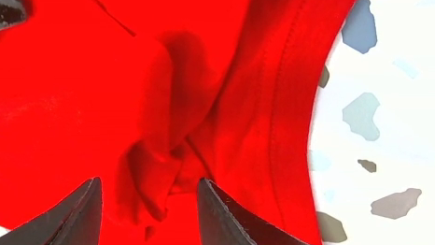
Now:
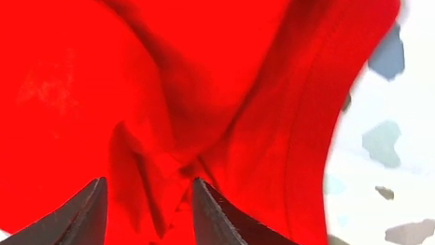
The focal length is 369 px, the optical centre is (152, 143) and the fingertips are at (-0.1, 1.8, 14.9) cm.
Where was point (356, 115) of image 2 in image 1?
[334, 89]
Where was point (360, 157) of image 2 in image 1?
[341, 130]
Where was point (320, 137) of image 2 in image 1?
[301, 116]
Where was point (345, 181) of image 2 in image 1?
[330, 157]
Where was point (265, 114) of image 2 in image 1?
[246, 94]
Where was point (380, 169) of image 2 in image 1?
[361, 142]
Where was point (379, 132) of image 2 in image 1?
[358, 105]
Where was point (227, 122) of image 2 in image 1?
[210, 104]
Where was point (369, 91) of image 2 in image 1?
[344, 64]
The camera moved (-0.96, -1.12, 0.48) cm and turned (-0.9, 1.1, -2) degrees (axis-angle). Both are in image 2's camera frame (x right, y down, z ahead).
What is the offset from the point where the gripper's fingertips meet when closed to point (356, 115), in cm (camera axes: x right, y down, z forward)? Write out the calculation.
Same point in image 1: (334, 89)
Lens distortion: small
Corrected for the turn = (334, 89) rotated by (0.9, -1.1, 2) degrees = (328, 90)
Disparity in x = 328 - 356 = -28 px
Pixels from centre = 328 - 152 = 176 px
Depth = (focal length * move right - pixels from centre * move ahead) / disparity = (369 * (-0.96) - 176 * 0.48) / (-28) = (-354.24 - 84.48) / (-28) = -438.72 / (-28) = 15.7 cm
Right of the camera = (x - centre x) * depth / focal length = (356 - 152) * 15.7 / 369 = 8.7 cm
Down from the camera = (y - centre y) * depth / focal length = (115 - 143) * 15.7 / 369 = -1.2 cm
Offset = (right, down, depth) - fingertips = (8.7, -1.2, 15.7) - (-0.1, 1.8, 14.9) = (8.8, -3.0, 0.8) cm
Between the fingers? no
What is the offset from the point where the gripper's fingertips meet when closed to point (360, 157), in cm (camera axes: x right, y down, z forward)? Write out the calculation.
Same point in image 1: (341, 130)
Lens distortion: small
Corrected for the turn = (341, 130) rotated by (0.9, -1.1, 2) degrees = (333, 131)
Disparity in x = 333 - 360 = -27 px
Pixels from centre = 333 - 152 = 181 px
Depth = (focal length * move right - pixels from centre * move ahead) / disparity = (369 * (-0.96) - 181 * 0.48) / (-27) = (-354.24 - 86.88) / (-27) = -441.12 / (-27) = 16.3 cm
Right of the camera = (x - centre x) * depth / focal length = (360 - 152) * 16.3 / 369 = 9.2 cm
Down from the camera = (y - centre y) * depth / focal length = (157 - 143) * 16.3 / 369 = 0.6 cm
Offset = (right, down, depth) - fingertips = (9.2, 0.6, 16.3) - (-0.1, 1.8, 14.9) = (9.3, -1.2, 1.4) cm
Between the fingers? no
